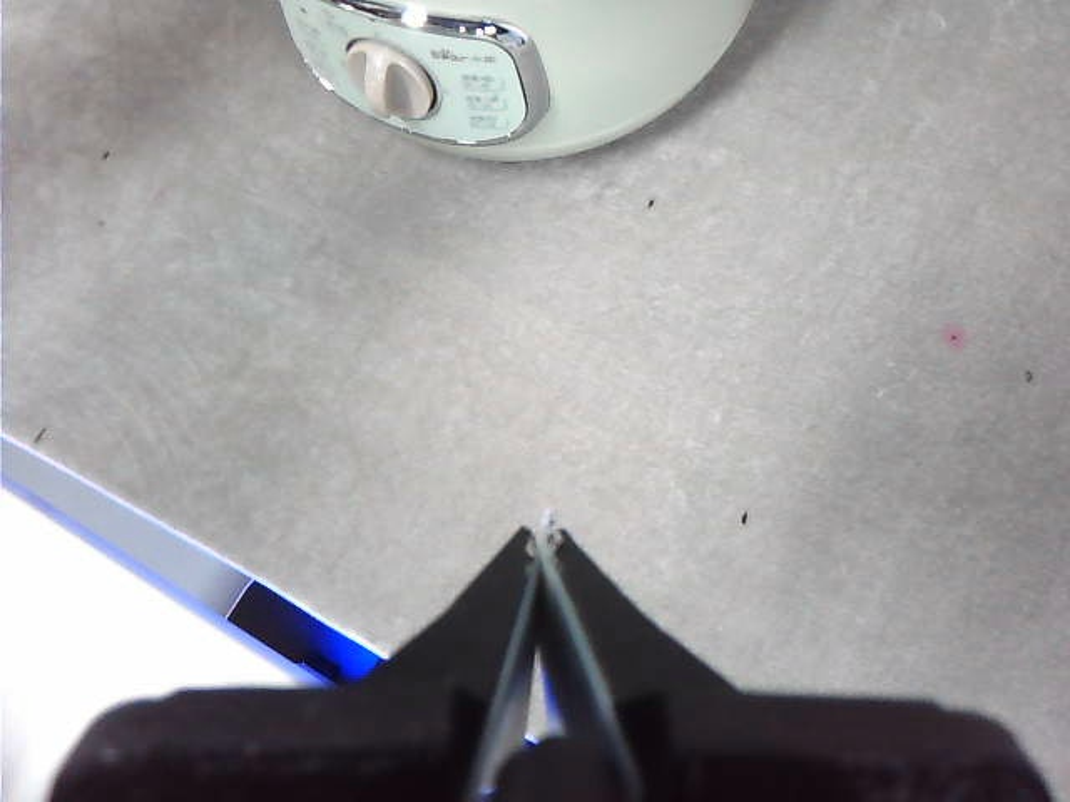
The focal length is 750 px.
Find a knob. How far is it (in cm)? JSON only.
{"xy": [398, 87], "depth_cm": 31.1}
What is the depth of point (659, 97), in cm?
35.7
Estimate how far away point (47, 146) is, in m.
0.42
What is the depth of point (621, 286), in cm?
37.7
